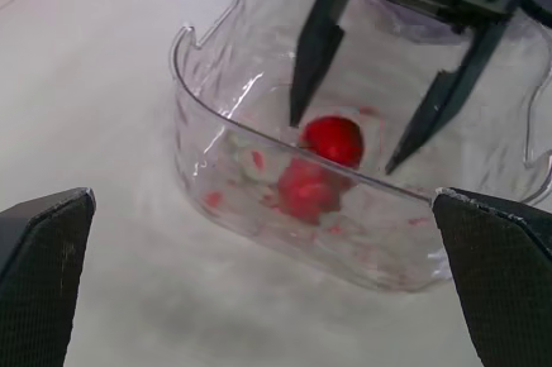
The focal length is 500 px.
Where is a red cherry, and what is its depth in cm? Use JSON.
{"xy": [334, 138], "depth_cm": 25.1}
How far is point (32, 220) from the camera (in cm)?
7.5
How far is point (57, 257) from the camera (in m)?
0.080
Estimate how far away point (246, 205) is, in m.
0.242
